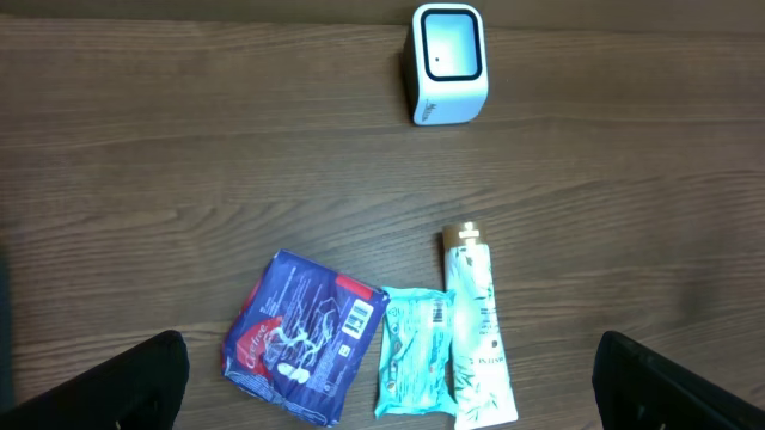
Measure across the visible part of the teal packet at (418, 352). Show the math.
Real span ≈ 6.9 cm
Edges: (381, 352), (448, 352)
Apparent span = 448 − 381 = 67 px
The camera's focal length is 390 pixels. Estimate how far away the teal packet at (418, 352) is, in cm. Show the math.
Depth = focal length × real span / apparent span = 390 × 6.9 / 67 = 40.2 cm
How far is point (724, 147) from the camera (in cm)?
59.2
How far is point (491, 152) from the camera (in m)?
0.513
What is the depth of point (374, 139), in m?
0.487
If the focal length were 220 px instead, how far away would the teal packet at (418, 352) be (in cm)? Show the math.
Depth = focal length × real span / apparent span = 220 × 6.9 / 67 = 22.7 cm
